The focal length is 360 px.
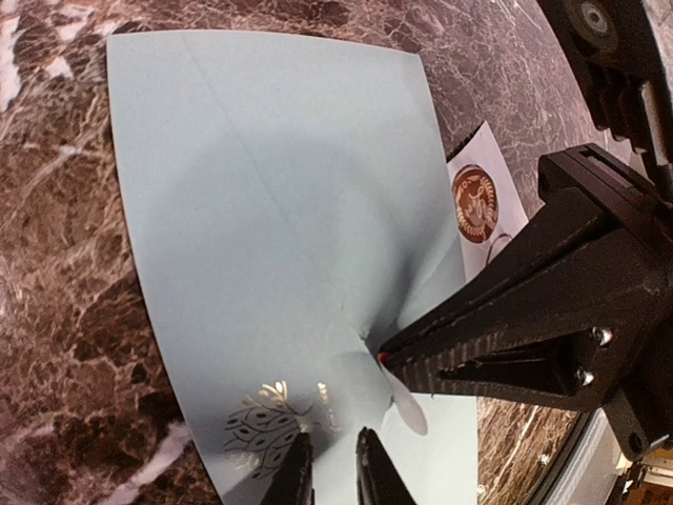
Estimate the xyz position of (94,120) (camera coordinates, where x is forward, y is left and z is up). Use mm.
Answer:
(67, 53, 31)

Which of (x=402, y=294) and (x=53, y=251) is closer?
(x=53, y=251)

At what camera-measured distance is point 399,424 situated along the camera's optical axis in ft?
0.380

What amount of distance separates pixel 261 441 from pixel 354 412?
32 millimetres

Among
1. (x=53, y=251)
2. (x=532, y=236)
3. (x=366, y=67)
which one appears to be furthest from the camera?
(x=366, y=67)

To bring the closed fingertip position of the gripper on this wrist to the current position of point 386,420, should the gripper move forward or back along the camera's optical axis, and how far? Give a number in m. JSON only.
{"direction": "forward", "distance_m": 0.020}

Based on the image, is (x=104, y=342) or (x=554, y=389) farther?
(x=554, y=389)

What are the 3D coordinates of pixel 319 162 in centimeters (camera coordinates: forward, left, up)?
(9.9, 0.2, 2.6)

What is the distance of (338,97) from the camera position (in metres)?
0.103

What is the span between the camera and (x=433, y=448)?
0.127 meters

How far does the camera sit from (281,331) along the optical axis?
0.092 metres

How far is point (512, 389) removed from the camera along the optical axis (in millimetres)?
98

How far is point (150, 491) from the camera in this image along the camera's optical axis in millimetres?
71

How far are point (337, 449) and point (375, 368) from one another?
35 mm

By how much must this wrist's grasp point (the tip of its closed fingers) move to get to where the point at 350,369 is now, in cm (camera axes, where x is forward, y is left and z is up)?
(1.2, -0.4, 1.9)

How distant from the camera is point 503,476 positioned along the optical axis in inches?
6.57

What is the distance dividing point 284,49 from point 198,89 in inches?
1.19

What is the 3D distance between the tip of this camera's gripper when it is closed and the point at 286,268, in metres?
0.052

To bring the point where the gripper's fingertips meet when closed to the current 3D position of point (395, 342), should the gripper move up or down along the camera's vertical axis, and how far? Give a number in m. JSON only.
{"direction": "up", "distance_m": 0.028}

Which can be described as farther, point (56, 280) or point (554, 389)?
point (554, 389)

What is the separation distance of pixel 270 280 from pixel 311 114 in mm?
48

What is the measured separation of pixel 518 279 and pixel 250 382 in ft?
0.245

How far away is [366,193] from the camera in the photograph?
0.108 m

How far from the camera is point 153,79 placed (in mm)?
74

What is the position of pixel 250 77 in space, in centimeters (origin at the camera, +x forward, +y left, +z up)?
(8.8, 2.1, 4.7)

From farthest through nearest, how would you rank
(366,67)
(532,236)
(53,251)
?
(366,67) > (532,236) > (53,251)
